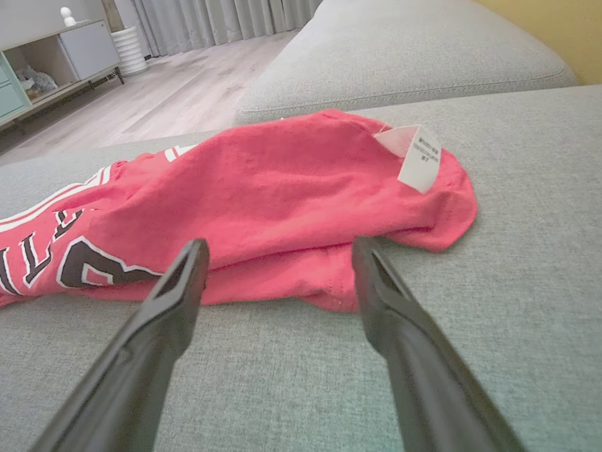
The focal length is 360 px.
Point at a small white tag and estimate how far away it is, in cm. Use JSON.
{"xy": [410, 142], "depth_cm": 21.4}
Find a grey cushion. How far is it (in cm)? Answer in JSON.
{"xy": [578, 295], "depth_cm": 15.4}
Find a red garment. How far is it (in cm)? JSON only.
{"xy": [285, 186], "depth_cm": 20.1}
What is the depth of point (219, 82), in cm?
224.7
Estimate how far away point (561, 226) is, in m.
0.185
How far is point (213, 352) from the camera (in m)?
0.173
